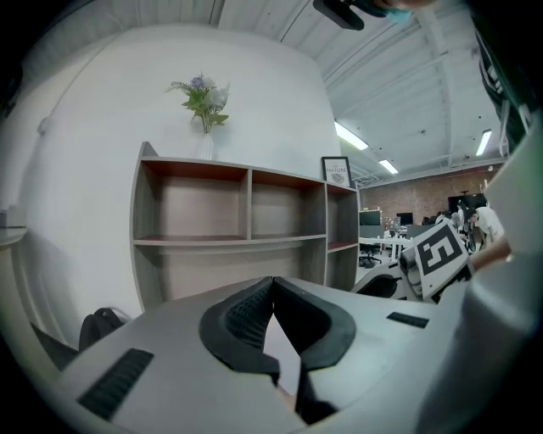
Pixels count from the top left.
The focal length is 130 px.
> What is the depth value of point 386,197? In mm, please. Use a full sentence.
The image puts point 386,197 at a depth of 4468 mm.
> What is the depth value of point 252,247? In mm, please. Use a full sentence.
The image puts point 252,247 at a depth of 491 mm.
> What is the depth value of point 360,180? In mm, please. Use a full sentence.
The image puts point 360,180 at a depth of 5066 mm.
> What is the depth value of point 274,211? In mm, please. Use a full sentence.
The image puts point 274,211 at a depth of 540 mm.
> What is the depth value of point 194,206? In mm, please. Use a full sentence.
The image puts point 194,206 at a depth of 412 mm.
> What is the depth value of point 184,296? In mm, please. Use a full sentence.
The image puts point 184,296 at a depth of 375 mm.
